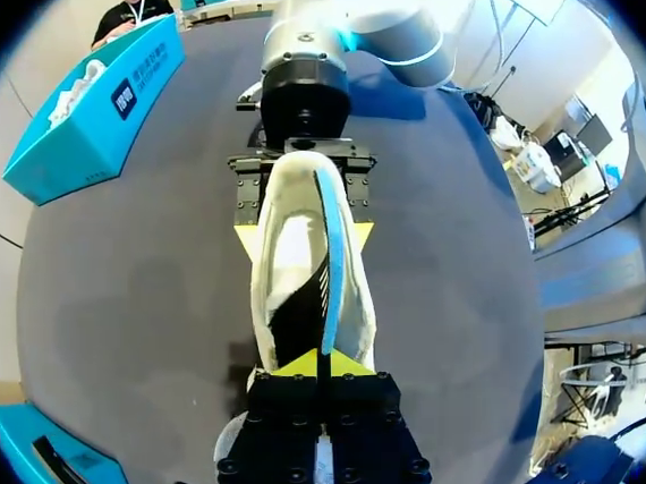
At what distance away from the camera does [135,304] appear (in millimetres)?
199

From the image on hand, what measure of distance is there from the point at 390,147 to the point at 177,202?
28.6 cm

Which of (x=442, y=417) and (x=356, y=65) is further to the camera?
(x=356, y=65)

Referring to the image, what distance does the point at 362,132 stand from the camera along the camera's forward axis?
31.2 cm

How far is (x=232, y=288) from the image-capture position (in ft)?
0.726

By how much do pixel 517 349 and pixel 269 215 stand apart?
0.355 metres

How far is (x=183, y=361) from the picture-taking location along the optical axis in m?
0.189

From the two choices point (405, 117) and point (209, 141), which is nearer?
point (209, 141)

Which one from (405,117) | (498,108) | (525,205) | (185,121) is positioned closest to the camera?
(185,121)

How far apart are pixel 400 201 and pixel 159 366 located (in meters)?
0.333

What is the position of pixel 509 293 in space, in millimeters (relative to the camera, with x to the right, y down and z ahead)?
(260, 66, 254)

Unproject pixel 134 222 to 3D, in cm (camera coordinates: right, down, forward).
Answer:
(-23.5, -2.9, 23.1)

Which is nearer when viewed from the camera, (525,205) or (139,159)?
(139,159)

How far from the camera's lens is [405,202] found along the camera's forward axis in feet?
0.912

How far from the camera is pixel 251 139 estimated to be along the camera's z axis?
0.941ft

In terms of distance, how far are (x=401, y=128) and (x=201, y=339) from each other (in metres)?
0.384

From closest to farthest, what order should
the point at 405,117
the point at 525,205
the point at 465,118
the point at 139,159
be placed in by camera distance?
1. the point at 139,159
2. the point at 405,117
3. the point at 465,118
4. the point at 525,205

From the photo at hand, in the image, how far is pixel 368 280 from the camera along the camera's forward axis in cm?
24.0

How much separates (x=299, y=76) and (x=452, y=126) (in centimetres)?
35.0

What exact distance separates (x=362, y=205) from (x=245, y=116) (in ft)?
0.770

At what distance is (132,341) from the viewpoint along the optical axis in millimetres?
184

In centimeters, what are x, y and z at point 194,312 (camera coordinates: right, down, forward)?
(-12.9, 6.8, 20.8)

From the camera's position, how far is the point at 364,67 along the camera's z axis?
39.0 centimetres
